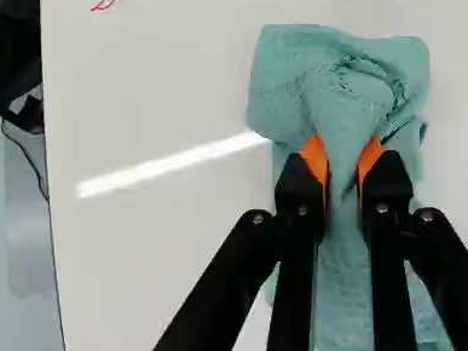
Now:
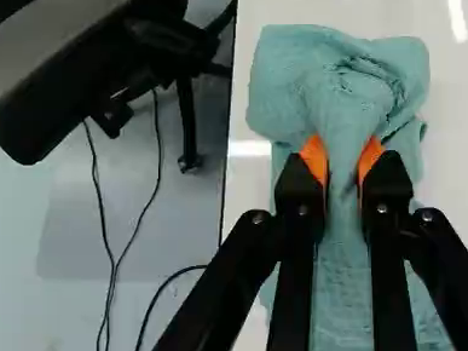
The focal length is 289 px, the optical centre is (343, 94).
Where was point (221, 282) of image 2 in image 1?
on the gripper
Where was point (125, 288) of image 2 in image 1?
hidden
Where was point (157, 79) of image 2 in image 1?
hidden
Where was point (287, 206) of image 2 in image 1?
on the gripper
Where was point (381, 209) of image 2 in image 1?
on the gripper
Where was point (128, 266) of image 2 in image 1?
hidden
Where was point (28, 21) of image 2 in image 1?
out of view
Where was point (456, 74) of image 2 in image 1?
out of view
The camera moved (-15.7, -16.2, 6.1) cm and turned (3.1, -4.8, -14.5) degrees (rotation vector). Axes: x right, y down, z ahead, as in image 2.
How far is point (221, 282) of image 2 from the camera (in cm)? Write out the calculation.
Match in image 1: it moves with the camera, so can't triangulate
Depth by eye ~ 9.7 cm
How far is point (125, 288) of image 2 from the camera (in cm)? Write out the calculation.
Match in image 1: hidden, so can't triangulate
Depth by eye ~ 88.1 cm
